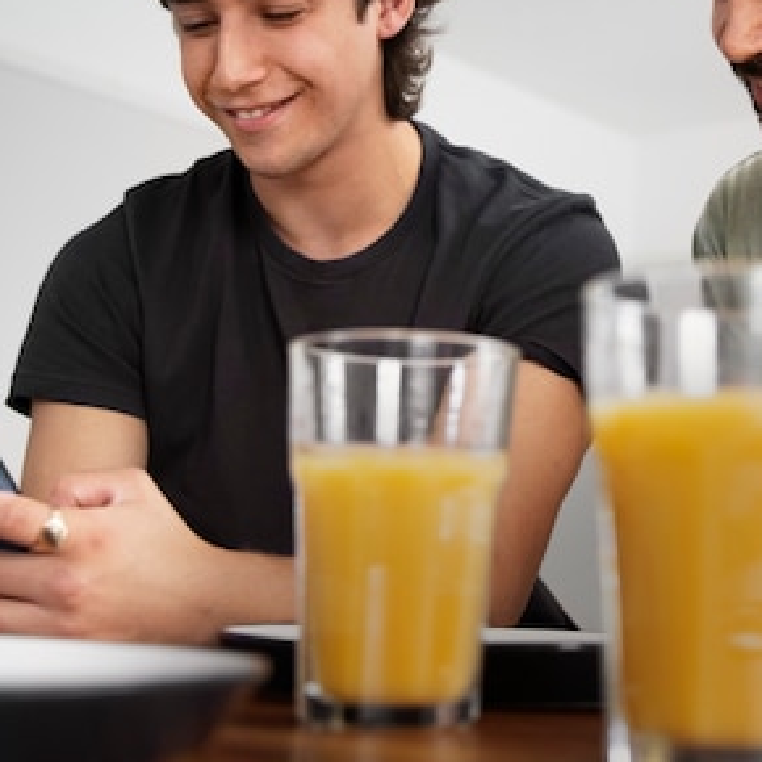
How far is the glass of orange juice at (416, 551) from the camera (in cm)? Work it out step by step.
Edges: (402, 330), (402, 724)
Physical size ~ 15.0 cm
Size in pixels = 724 - 330 = 394 px
Focal length ~ 1640 px
Depth = focal length * physical size / size in pixels = 1640 * 15.0 / 394 = 62.4 cm
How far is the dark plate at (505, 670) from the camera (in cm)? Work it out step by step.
Edges: (218, 644), (603, 649)
Physical size ~ 18.4 cm
Size in pixels = sqrt((603 - 218)**2 + (649 - 644)**2) = 385 px
Depth = focal length * physical size / size in pixels = 1640 * 18.4 / 385 = 78.4 cm
